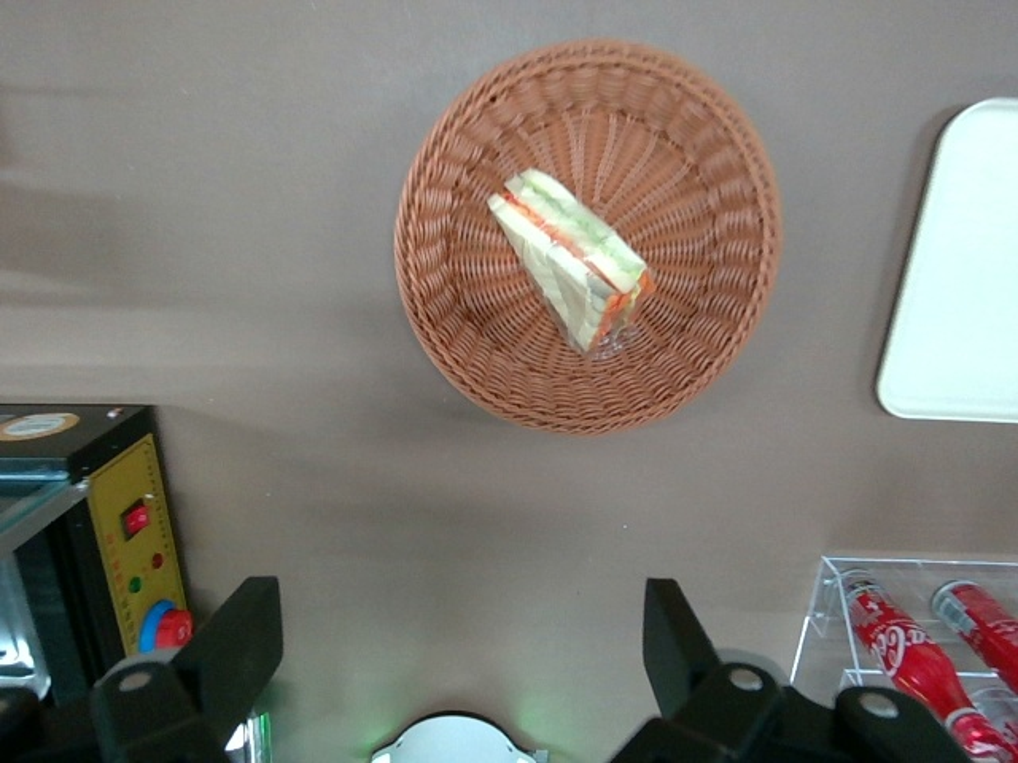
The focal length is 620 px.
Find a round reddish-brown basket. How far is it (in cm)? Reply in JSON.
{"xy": [462, 348], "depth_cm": 51.1}
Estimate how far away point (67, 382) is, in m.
0.559
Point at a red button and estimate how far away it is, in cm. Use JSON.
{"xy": [137, 520], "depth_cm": 53.7}
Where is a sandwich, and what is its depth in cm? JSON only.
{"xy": [568, 261], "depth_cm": 41.6}
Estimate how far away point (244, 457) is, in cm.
58.3
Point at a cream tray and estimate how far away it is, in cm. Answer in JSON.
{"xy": [961, 271], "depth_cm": 52.3}
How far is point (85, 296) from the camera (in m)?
0.534
